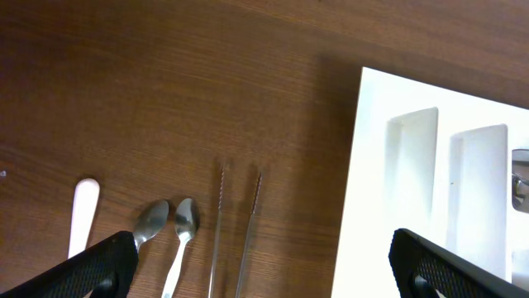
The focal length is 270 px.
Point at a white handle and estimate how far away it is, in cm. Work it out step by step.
Location: (87, 189)
Edge pixels: (72, 217), (92, 220)
Apparent span = √((92 − 72)² + (220 − 217)²) = 20 px
Real span ≈ 1.9 cm
Depth = focal length × real span / apparent span = 270 × 1.9 / 20 = 25.6 cm
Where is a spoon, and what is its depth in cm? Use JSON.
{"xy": [188, 218], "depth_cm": 27.6}
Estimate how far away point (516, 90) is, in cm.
36.5
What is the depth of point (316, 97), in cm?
32.7
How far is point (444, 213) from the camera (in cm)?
31.4
